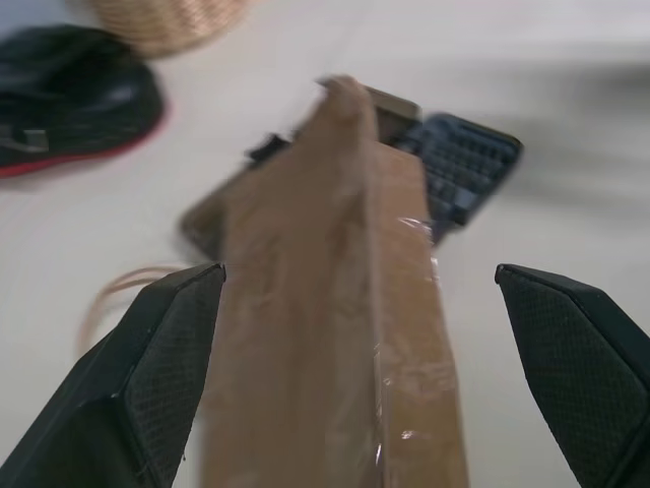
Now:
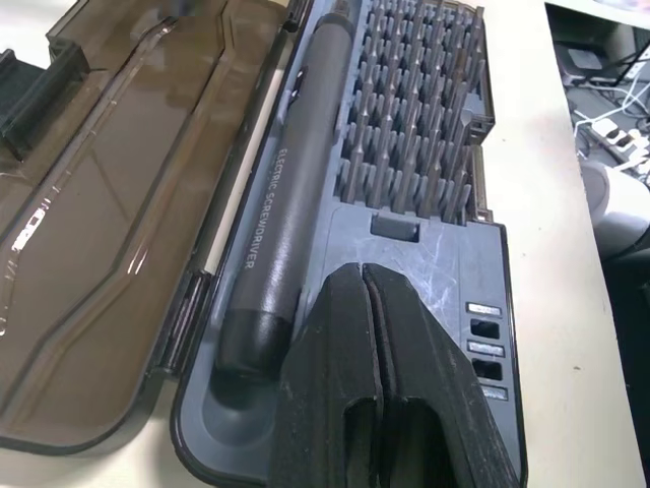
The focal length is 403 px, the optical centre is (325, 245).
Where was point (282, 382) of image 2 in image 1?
on the gripper
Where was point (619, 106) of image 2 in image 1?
out of view
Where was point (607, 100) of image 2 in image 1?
out of view
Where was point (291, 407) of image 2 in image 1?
on the gripper
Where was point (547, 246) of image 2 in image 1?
out of view
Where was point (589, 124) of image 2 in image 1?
out of view
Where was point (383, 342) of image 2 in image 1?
on the gripper
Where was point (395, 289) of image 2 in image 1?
on the gripper
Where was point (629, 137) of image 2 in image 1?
out of view
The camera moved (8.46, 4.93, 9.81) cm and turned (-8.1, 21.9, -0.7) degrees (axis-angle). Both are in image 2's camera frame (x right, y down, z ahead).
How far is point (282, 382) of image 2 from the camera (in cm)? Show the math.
Same point in image 1: it moves with the camera, so can't triangulate
Depth by eye: about 6.4 cm
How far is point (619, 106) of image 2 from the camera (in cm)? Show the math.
Same point in image 1: out of view, so can't triangulate
Depth by eye: about 106.1 cm
